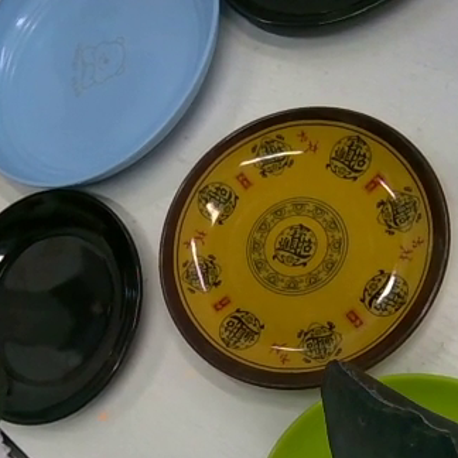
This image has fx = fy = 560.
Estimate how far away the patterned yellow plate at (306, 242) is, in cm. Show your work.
Actual span: about 15.1 cm
Edges: (166, 298), (443, 195)
Span in pixels = sqrt((443 - 166)^2 + (298 - 195)^2) = 296 px
Distance from the camera = focal length * actual span / span in pixels = 560 * 15.1 / 296 = 28.6 cm
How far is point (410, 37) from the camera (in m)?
0.297
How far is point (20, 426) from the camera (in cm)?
35.9
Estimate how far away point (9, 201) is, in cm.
40.3
